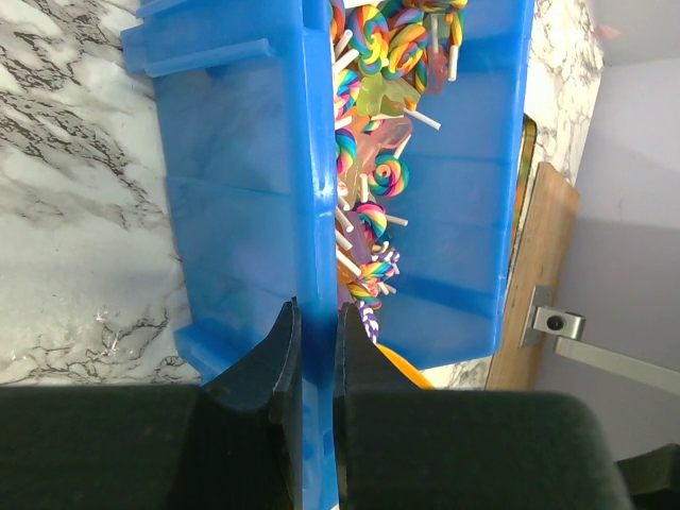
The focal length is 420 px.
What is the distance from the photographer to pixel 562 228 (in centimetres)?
69.4

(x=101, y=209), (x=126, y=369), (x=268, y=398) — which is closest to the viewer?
(x=268, y=398)

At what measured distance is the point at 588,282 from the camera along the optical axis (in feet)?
2.433

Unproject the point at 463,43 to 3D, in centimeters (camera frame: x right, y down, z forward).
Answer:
(6.3, -11.4, 21.8)

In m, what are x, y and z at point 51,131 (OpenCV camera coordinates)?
(-0.113, -0.050, 0.159)

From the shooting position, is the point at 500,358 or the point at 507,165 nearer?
the point at 507,165

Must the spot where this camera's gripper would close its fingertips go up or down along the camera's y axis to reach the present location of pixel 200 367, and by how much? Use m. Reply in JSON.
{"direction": "down", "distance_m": 0.034}

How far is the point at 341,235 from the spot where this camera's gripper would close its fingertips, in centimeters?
6.3

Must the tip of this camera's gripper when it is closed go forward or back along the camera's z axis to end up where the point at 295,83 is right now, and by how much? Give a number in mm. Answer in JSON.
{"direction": "back", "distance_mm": 38}

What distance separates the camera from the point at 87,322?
0.600 feet

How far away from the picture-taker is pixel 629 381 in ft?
2.212

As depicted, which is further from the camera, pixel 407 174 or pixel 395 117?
pixel 407 174

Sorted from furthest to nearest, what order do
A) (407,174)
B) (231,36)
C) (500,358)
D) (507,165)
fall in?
(500,358) → (407,174) → (507,165) → (231,36)

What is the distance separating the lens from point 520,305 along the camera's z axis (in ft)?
1.996

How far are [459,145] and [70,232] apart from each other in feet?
0.649

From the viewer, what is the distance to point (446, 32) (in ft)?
0.697

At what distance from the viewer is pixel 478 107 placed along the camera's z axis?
223mm

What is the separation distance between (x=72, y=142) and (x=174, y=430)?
170 mm

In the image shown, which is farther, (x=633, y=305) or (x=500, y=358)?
(x=633, y=305)

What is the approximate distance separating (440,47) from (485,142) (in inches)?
2.18

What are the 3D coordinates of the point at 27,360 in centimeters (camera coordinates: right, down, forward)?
(-13.0, 4.1, 16.8)

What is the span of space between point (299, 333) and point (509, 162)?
163mm

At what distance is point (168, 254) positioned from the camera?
0.205 meters

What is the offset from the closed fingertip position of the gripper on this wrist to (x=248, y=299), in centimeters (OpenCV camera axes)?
(-3.2, -0.3, 2.0)

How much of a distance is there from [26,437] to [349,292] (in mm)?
196

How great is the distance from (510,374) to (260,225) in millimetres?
603

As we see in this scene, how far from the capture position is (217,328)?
7.96 inches
